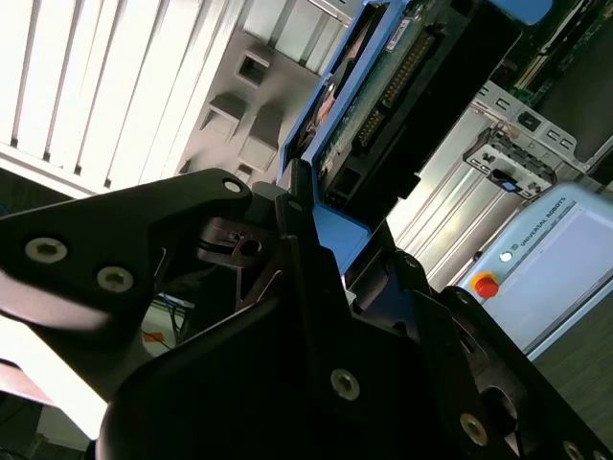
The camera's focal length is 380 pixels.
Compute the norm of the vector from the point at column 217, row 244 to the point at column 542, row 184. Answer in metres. 0.366 metres
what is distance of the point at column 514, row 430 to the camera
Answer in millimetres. 94 millimetres
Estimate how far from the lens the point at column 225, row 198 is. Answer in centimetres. 10.3 centimetres
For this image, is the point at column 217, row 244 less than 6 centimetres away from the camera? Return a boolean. False
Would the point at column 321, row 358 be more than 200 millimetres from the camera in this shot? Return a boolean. False
